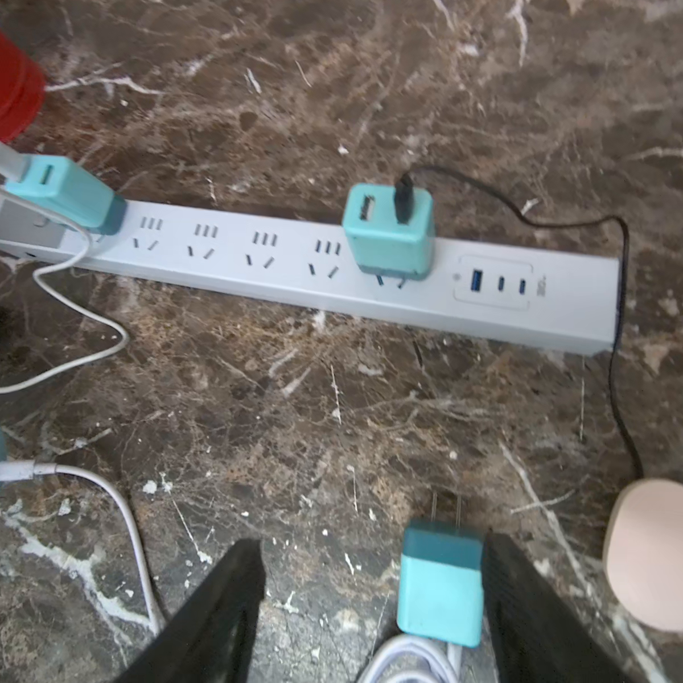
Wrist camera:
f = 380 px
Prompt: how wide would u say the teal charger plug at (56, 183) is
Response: 2.8cm.

